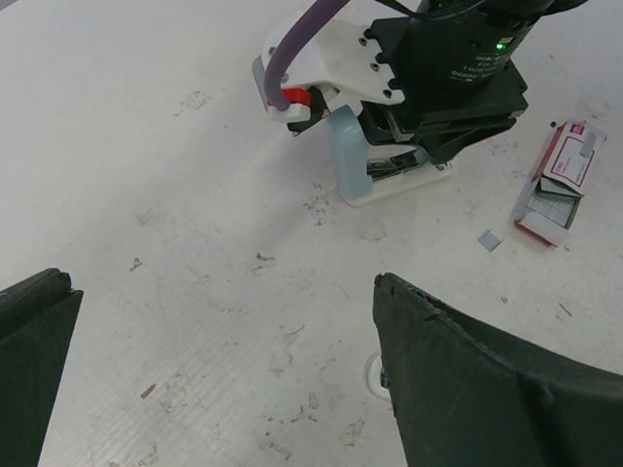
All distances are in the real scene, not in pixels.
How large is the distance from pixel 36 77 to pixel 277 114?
275 millimetres

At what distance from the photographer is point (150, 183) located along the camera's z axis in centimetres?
39.5

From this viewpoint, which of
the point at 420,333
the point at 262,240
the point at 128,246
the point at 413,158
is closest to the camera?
the point at 420,333

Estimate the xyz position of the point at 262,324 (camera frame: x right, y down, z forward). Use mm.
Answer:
(-36, 66, 367)

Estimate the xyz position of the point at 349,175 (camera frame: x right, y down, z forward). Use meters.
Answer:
(0.026, -0.041, 0.365)

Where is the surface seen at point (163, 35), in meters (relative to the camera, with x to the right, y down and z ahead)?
(-0.140, -0.188, 0.459)

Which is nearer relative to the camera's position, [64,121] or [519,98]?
[519,98]

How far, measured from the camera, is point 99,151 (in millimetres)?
397

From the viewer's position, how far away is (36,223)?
0.362 metres

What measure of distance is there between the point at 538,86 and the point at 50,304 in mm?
511

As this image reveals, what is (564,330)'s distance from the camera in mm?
412

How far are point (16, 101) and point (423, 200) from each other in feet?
1.173

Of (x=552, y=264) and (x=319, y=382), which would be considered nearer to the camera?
(x=319, y=382)

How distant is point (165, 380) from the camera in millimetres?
337

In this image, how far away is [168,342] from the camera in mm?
347

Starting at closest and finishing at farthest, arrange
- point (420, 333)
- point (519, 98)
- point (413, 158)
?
point (420, 333)
point (519, 98)
point (413, 158)

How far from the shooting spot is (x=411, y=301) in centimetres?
12.2

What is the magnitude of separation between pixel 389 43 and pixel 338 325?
0.196 m

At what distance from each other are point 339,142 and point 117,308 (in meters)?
0.195

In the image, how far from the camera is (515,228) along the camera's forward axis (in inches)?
17.41

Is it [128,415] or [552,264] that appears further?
[552,264]

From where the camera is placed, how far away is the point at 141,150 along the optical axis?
15.94 inches

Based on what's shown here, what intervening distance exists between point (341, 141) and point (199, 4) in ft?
0.854
